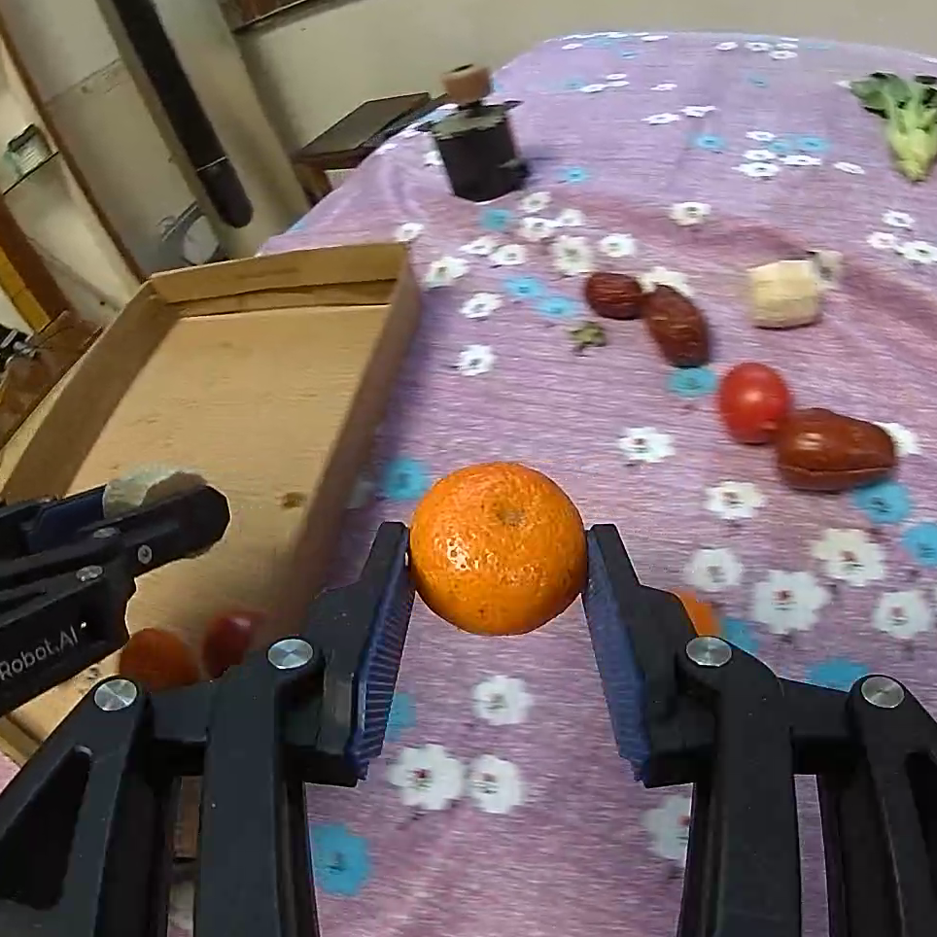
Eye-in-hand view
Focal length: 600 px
- Along the camera's depth axis, is the tomato at x=756, y=398 closer or farther than the orange at x=497, y=538? Format: JSON
- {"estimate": "farther"}
- In terms of the image's left and right, which way does the orange at x=497, y=538 go to reach the green vegetable? Format: JSON
- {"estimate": "right"}
- if the fingers only open to 2 centimeters, is the orange at x=497, y=538 too wide for them? Format: JSON
- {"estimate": true}
- For a robot that picked up the tomato at x=756, y=398, which way would it carry it to reach the green vegetable, left or right in the frame? Format: JSON
- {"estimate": "right"}
